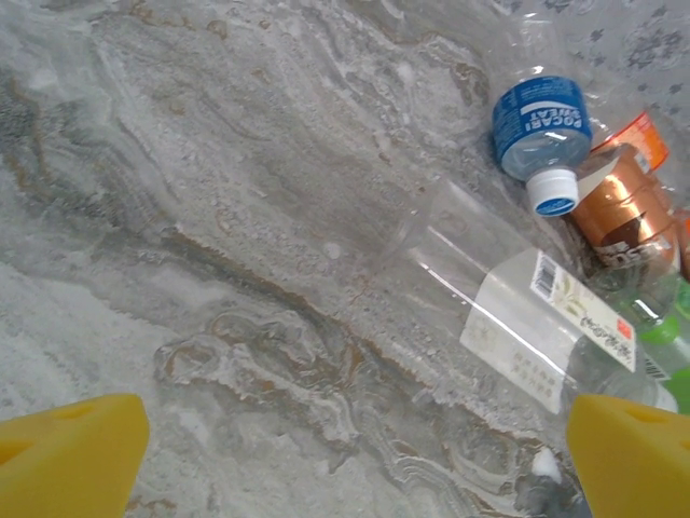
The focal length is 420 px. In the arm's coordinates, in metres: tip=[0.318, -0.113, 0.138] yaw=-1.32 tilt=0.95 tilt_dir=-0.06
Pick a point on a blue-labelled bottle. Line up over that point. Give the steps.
Blue-labelled bottle: pixel (538, 123)
Going straight down, the gripper lands at: (251, 439)
Offset right in the picture: about 0.160 m
Offset up in the picture: about 0.196 m
Picture right, in the arm's axes = (cos(yaw), sin(yaw)) = (cos(-1.32), sin(-1.32)) = (0.248, -0.969)
Picture up, in the arm's axes = (-sin(yaw), cos(yaw)) = (0.969, 0.248)
Move = offset right * picture right + offset up * picture up = 0.160 * (0.248, -0.969) + 0.196 * (0.969, 0.248) = (0.230, -0.106) m
New position = tip + move = (0.318, -0.113) + (0.230, -0.106) = (0.548, -0.219) m
Length of the move = sqrt(0.230^2 + (-0.106)^2) = 0.253 m
Lined up to begin with (within 0.02 m)? 0.253 >= 0.02, so no
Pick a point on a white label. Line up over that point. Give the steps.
White label: pixel (518, 317)
Going straight down, the gripper lands at: (251, 439)
Offset right in the picture: about 0.164 m
Offset up in the picture: about 0.077 m
Picture right, in the arm's axes = (cos(yaw), sin(yaw)) = (cos(-1.32), sin(-1.32)) = (0.248, -0.969)
Picture up, in the arm's axes = (-sin(yaw), cos(yaw)) = (0.969, 0.248)
Move = offset right * picture right + offset up * picture up = 0.164 * (0.248, -0.969) + 0.077 * (0.969, 0.248) = (0.115, -0.140) m
New position = tip + move = (0.318, -0.113) + (0.115, -0.140) = (0.433, -0.253) m
Length of the move = sqrt(0.115^2 + (-0.140)^2) = 0.181 m
Lined up to begin with (within 0.02 m)? 0.181 >= 0.02, so no
